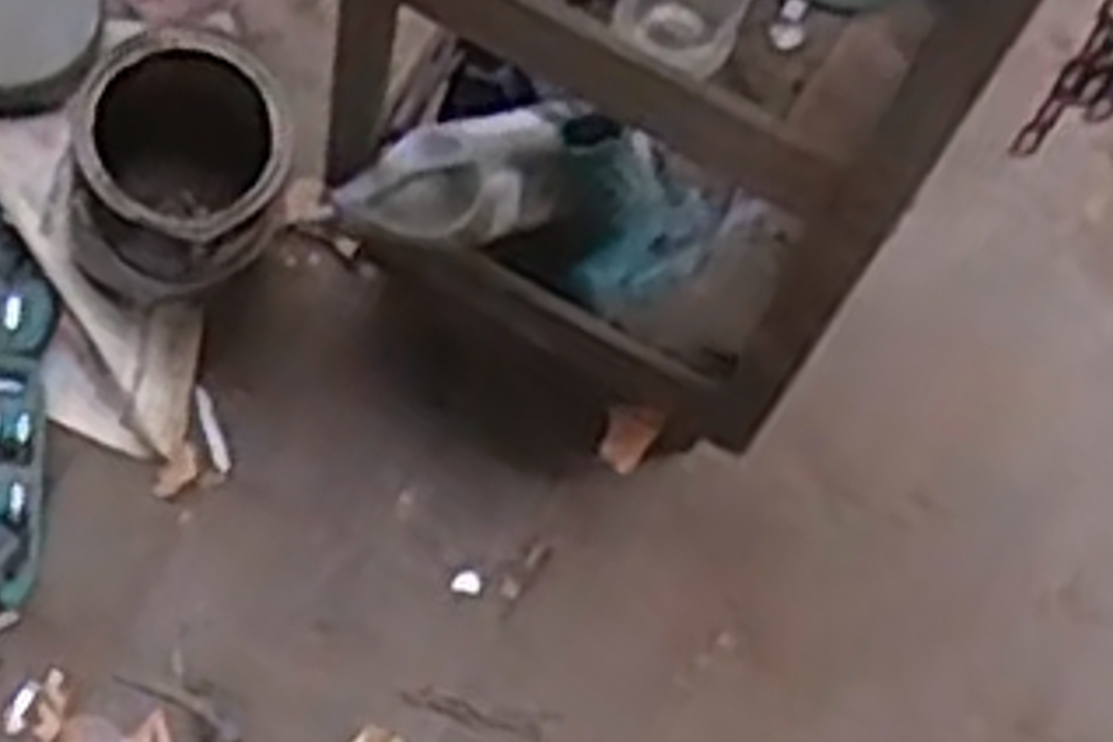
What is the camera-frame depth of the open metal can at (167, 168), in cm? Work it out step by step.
Opposite edges: (176, 29), (176, 302)
Real span across the line of sight ≈ 18.9 cm
Span in the image = 302 − 29 = 273 px
Focal length ≈ 1970 px
Distance from the camera = focal length × real span / span in the image = 1970 × 18.9 / 273 = 136.4 cm
